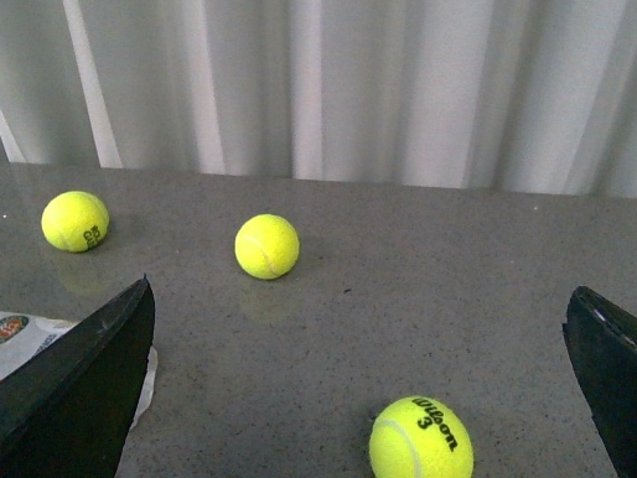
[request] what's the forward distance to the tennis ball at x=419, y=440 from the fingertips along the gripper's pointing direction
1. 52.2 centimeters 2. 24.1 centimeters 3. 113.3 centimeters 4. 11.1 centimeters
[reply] 4.
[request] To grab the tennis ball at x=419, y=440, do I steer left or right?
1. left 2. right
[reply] 2.
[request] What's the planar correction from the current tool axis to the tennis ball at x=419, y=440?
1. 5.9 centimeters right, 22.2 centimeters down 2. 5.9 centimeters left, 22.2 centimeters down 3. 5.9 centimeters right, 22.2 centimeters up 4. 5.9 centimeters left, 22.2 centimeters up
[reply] 1.
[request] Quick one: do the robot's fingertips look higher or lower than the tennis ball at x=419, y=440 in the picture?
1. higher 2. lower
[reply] 1.
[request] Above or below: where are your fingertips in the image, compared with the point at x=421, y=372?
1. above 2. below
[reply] 1.
